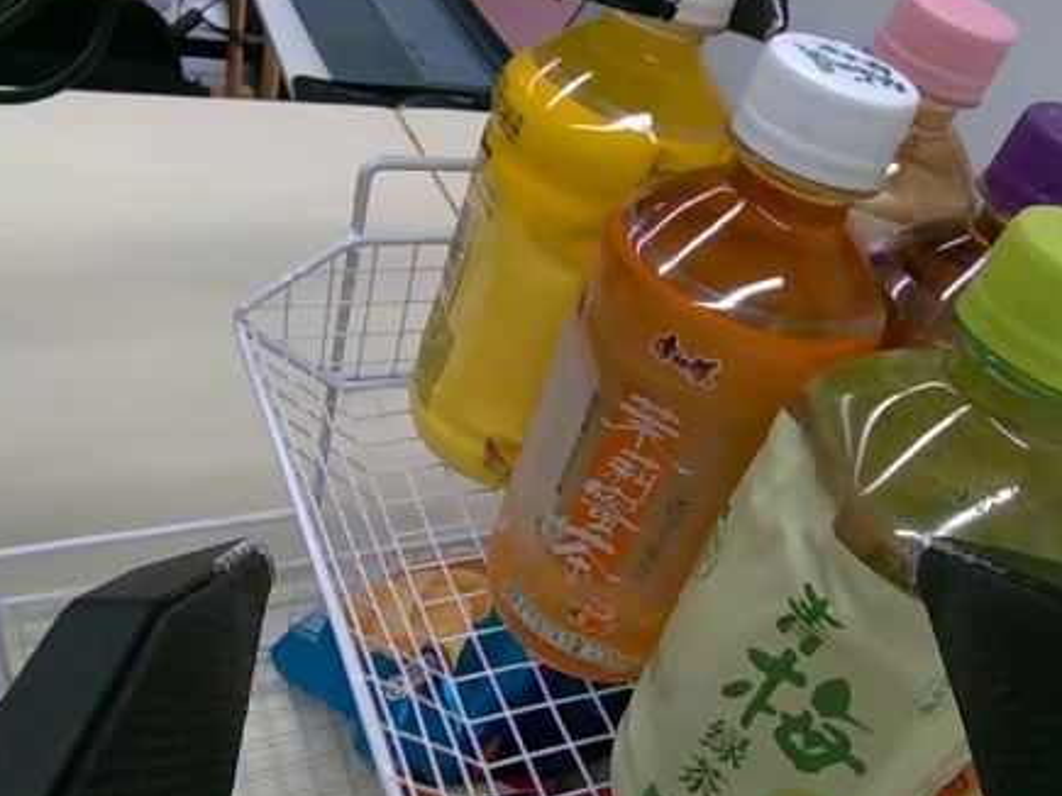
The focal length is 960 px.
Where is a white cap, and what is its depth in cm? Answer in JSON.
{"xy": [823, 111], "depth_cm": 17.8}
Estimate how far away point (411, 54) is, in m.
1.236
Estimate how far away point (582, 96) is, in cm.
23.6
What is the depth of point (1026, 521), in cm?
15.1
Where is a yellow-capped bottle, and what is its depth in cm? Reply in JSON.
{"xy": [606, 108], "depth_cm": 23.4}
